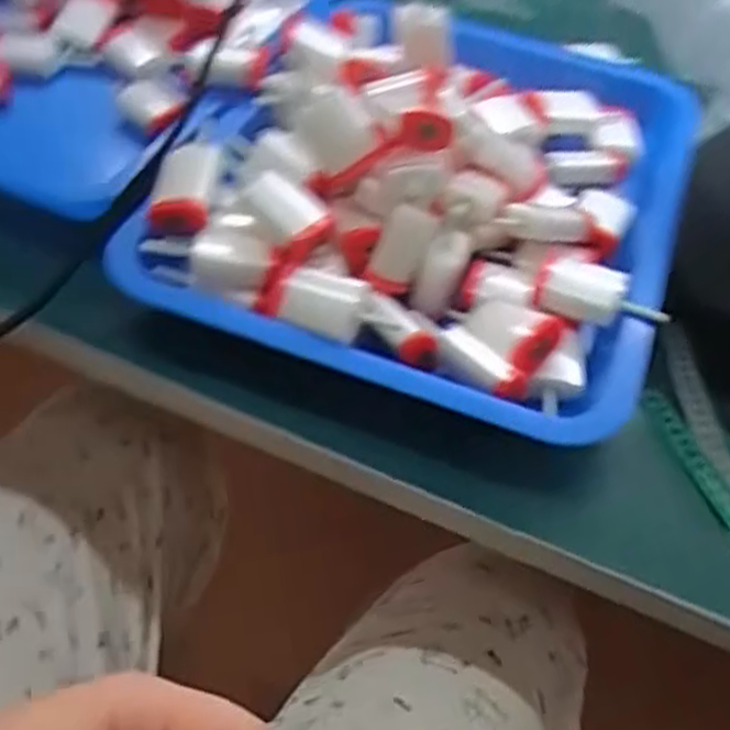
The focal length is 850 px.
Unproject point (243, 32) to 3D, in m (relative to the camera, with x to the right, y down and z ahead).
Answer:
(-0.088, -0.242, 0.618)

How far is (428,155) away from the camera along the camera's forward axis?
43.5 cm

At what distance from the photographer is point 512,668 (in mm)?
434

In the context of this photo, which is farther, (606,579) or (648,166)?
(648,166)

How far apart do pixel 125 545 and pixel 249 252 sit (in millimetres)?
224

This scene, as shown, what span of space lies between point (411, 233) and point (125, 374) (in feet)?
0.52

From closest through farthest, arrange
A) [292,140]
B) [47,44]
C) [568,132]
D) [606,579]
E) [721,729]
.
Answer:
[606,579] → [292,140] → [568,132] → [47,44] → [721,729]

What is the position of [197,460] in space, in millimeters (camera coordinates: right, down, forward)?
(-119, 68, 607)

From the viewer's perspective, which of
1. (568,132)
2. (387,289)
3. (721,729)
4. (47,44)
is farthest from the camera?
(721,729)

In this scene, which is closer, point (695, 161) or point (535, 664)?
point (535, 664)

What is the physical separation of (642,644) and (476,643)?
22.22 inches

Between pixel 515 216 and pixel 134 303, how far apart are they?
0.20 metres

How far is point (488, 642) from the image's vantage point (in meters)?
0.44

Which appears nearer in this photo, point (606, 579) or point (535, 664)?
point (606, 579)

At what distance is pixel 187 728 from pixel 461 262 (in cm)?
27.5

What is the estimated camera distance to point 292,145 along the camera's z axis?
0.49 metres

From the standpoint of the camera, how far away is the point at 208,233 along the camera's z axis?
433mm

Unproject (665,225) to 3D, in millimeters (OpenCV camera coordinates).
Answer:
(168, -78, 471)

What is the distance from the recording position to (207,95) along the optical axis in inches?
20.31

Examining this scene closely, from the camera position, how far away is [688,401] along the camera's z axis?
1.395 feet

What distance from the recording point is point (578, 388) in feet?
1.33

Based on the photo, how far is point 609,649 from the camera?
934mm

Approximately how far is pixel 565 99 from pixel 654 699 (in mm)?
690
